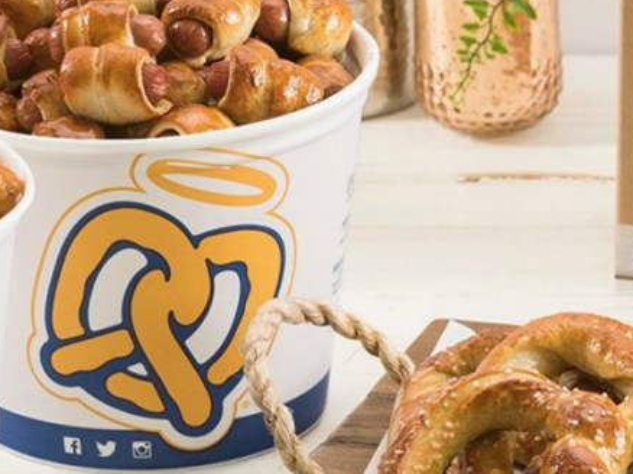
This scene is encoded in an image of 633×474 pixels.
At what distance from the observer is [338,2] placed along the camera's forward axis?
1287 millimetres

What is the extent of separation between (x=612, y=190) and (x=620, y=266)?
188mm

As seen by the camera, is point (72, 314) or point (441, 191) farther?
point (441, 191)

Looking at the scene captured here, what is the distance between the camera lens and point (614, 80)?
6.45 feet

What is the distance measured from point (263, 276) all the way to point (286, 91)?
0.11 meters

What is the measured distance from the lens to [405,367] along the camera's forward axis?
48.5 inches

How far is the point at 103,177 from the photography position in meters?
1.16

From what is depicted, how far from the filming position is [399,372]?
123cm

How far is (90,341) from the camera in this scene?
1.20m

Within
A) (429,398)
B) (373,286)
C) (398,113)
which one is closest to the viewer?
(429,398)

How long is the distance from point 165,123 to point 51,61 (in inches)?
3.7

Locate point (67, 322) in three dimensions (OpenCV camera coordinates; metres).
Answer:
(-0.14, 0.05, 1.20)

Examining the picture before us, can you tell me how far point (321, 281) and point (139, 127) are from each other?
5.8 inches

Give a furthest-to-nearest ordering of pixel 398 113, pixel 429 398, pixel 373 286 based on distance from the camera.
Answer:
pixel 398 113
pixel 373 286
pixel 429 398

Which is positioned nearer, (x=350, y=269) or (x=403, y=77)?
(x=350, y=269)

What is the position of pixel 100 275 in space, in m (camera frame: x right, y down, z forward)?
(-0.12, 0.02, 1.19)

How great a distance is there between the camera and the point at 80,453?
1.25 m

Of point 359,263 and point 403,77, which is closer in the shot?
point 359,263

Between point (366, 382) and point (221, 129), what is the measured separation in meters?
0.27

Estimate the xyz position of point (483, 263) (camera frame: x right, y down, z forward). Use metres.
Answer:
(0.12, 0.02, 1.57)

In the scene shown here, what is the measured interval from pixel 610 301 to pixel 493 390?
1.45 ft

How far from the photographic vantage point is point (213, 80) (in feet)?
3.94

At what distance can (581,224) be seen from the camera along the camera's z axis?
1639mm
